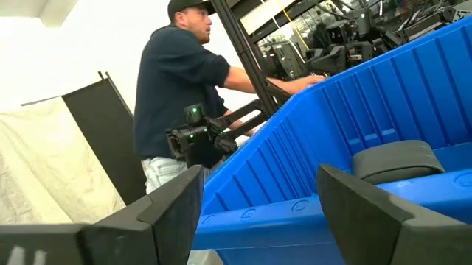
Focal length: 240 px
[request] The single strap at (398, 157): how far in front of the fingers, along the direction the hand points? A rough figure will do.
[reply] Roughly 0.16 m
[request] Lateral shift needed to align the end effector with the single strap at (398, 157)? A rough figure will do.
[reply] Right 0.18 m
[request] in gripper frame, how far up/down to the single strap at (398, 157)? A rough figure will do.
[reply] Down 0.07 m
